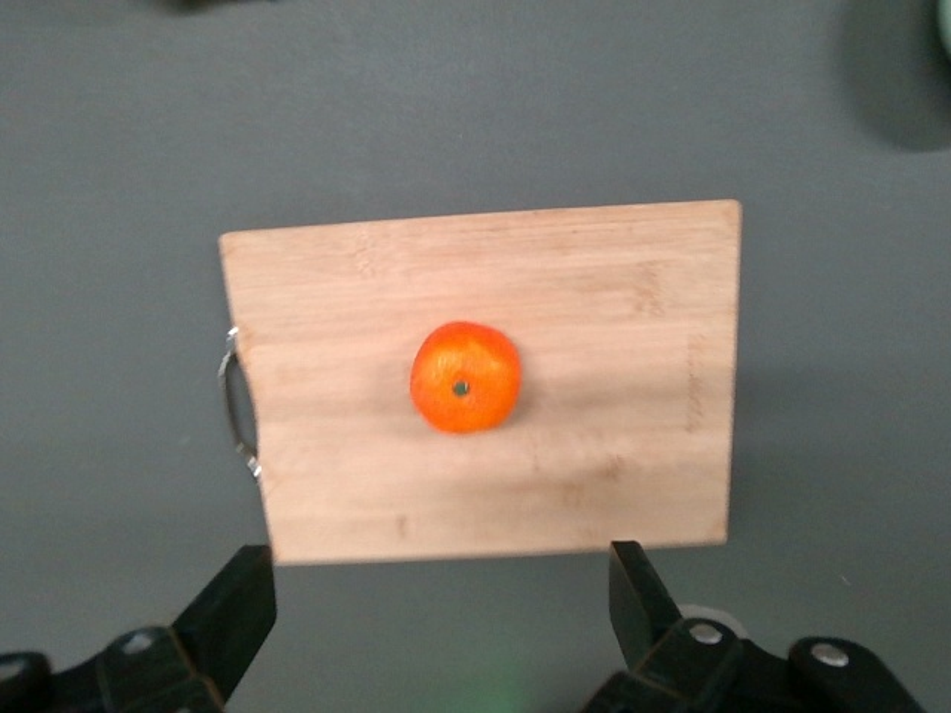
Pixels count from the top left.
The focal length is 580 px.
(1) From a fixed spot the same distance from both, which of the orange @ [467, 367] or the wooden cutting board @ [612, 297] would need more zoom to fill the frame?
Solution: The orange.
(2) Which of the orange @ [467, 367] or the wooden cutting board @ [612, 297] would be the wrong answer to 'which is smaller in real life?'
Solution: The wooden cutting board.
